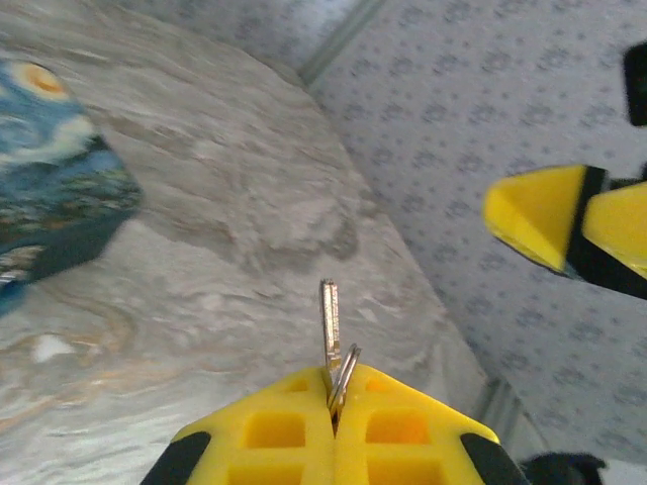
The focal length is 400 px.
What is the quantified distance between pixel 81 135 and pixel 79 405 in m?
0.177

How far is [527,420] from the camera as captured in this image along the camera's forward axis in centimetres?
69.3

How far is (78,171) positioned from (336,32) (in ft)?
2.241

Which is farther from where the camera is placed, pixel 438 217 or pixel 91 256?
pixel 438 217

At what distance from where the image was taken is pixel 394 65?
29.66 inches

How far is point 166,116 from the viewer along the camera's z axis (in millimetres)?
457

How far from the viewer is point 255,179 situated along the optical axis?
1.691 ft

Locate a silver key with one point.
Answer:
(331, 317)

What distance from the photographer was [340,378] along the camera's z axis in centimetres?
7.7

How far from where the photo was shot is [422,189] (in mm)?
749

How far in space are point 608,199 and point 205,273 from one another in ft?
1.070

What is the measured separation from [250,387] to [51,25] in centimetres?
41.7

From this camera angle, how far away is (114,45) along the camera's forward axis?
45.8cm

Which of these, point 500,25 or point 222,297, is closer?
point 222,297

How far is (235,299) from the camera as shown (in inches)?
15.27

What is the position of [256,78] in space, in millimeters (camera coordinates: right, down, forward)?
(-110, -278, 668)

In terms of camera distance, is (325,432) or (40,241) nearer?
(325,432)

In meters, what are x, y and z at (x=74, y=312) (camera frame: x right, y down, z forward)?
(-0.175, 0.050, 0.279)
